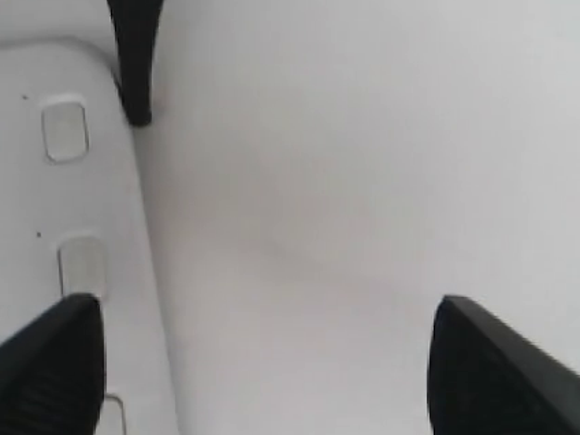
> Tell me the distance from the camera to pixel (475, 297).
~20.4 centimeters
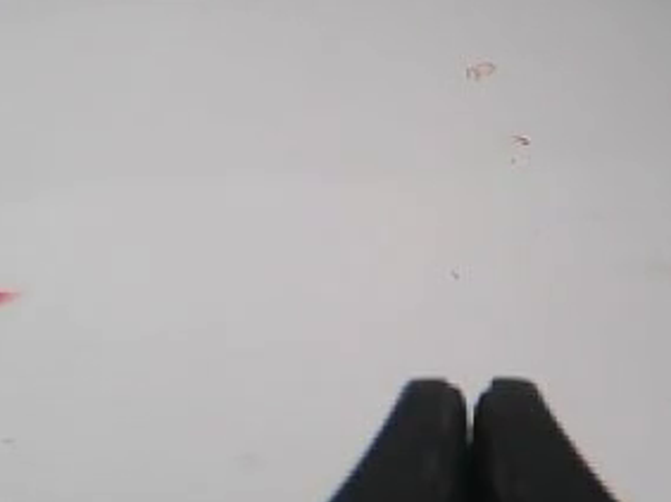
> Tell me the distance from the camera to pixel (619, 141).
~49.6 centimeters
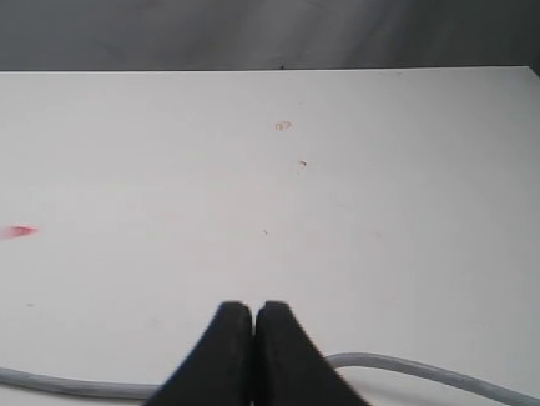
> Tell me the distance from the camera to pixel (516, 128).
~56.2 centimeters
